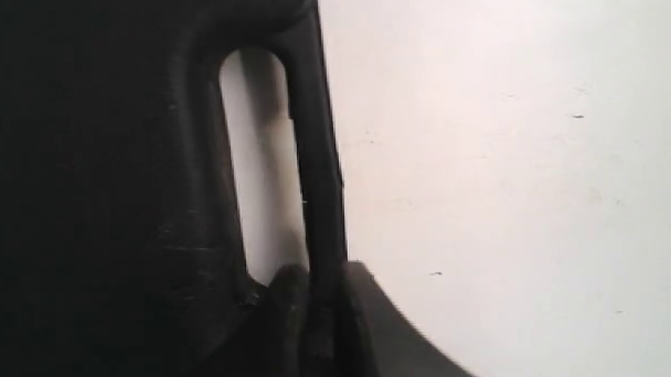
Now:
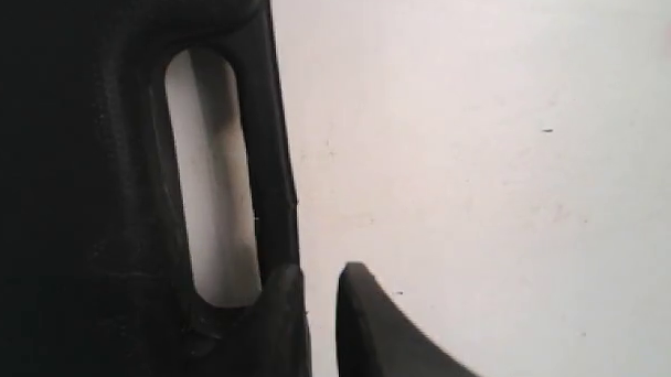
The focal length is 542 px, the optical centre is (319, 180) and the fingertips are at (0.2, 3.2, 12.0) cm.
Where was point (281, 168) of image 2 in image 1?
[328, 155]
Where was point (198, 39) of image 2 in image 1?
[254, 38]
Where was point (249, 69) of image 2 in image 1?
[299, 65]
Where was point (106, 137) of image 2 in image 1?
[174, 126]
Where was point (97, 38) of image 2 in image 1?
[167, 37]
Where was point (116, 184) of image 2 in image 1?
[183, 168]
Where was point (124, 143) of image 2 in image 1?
[189, 132]
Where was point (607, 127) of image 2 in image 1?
[635, 113]
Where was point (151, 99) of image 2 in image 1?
[212, 93]
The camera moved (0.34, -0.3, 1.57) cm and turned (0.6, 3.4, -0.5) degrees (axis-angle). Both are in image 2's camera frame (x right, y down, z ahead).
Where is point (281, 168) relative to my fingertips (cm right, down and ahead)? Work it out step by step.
Same point in image 1: (328, 155)
Lens distortion: small
Corrected for the turn = (328, 155) rotated by (-0.6, -3.4, 0.5) degrees = (296, 161)
Parallax in x = 296 - 281 = 15 px
Pixels from centre = 296 - 319 = -23 px
Depth = (focal length * move right - pixels from centre * move ahead) / parallax = (542 * 0.34 - (-23) * 1.57) / 15 = (184.28 - (-36.11)) / 15 = 220.39 / 15 = 14.7 cm
Right of the camera = (x - centre x) * depth / focal length = (281 - 319) * 14.7 / 542 = -1.0 cm
Down from the camera = (y - centre y) * depth / focal length = (168 - 180) * 14.7 / 542 = -0.3 cm
Offset = (right, down, depth) - fingertips = (-1.0, -0.3, 14.7) - (0.2, 3.2, 12.0) = (-1.2, -3.5, 2.7) cm
Would the fingertips close on that exact spot? no
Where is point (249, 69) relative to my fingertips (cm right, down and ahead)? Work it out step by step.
Same point in image 1: (299, 65)
Lens distortion: small, but the parallax is too slight for a reliable depth
Estimated depth: about 14.3 cm
Right of the camera = (x - centre x) * depth / focal length = (249 - 319) * 14.3 / 542 = -1.8 cm
Down from the camera = (y - centre y) * depth / focal length = (69 - 180) * 14.3 / 542 = -2.9 cm
Offset = (right, down, depth) - fingertips = (-1.8, -2.9, 14.3) - (0.2, 3.2, 12.0) = (-2.0, -6.1, 2.3) cm
Would the fingertips close on that exact spot? no
